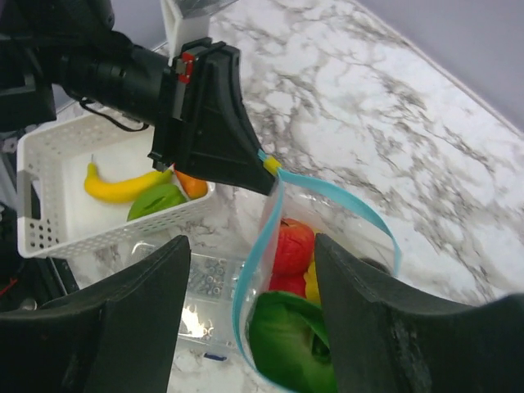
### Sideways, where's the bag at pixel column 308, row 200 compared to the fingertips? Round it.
8 cm right, more or less.

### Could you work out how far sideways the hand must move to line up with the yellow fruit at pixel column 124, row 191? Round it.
It's 22 cm left.

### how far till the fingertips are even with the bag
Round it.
About 24 cm.

